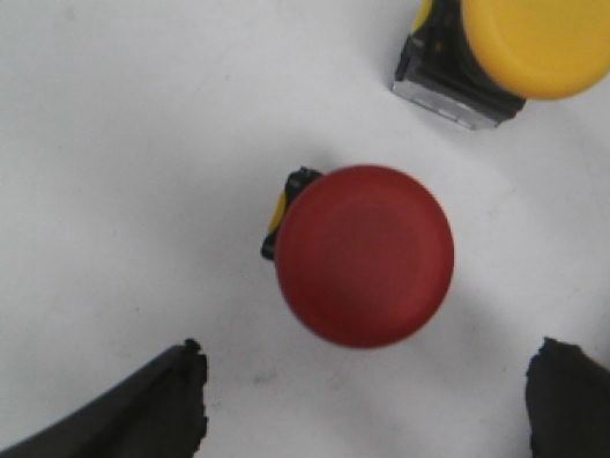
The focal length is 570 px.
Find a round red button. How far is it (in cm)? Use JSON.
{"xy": [365, 248], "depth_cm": 11.8}
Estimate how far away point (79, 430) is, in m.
0.08
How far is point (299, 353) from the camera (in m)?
0.20
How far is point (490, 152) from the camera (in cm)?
19.8
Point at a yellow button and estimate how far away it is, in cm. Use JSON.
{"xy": [545, 49], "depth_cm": 11.9}
